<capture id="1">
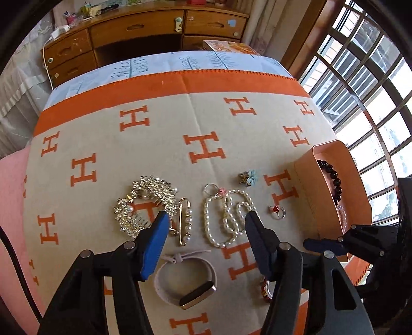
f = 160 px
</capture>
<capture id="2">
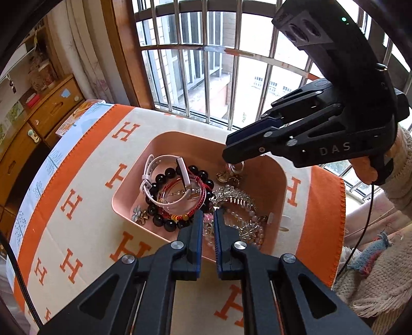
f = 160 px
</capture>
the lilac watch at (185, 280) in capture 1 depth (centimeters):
14.4
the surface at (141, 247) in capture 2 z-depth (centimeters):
17.1
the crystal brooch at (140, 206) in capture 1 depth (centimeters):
16.7
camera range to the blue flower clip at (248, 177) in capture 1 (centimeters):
18.6
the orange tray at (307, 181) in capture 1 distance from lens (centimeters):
19.7
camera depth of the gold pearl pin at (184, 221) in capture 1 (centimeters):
16.7
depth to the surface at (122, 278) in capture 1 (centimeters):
5.1
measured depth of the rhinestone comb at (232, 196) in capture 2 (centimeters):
18.8
